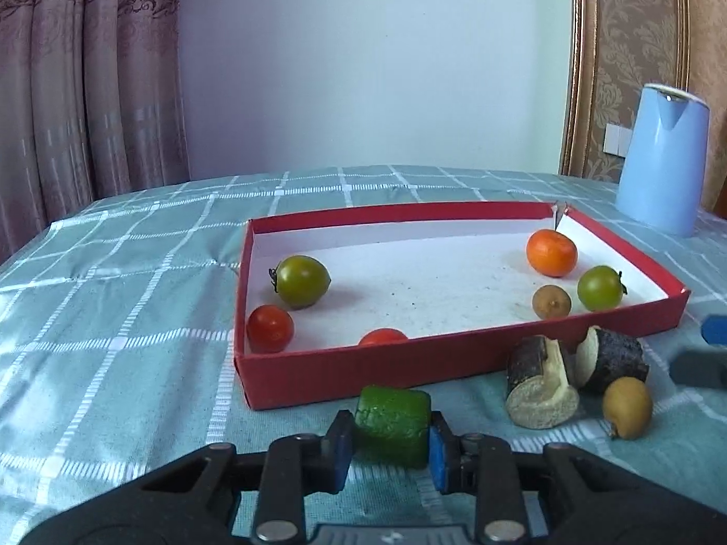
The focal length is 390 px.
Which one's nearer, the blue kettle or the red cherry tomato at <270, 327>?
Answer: the red cherry tomato
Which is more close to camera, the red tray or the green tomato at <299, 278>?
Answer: the green tomato
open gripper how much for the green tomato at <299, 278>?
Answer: about 3.3 cm
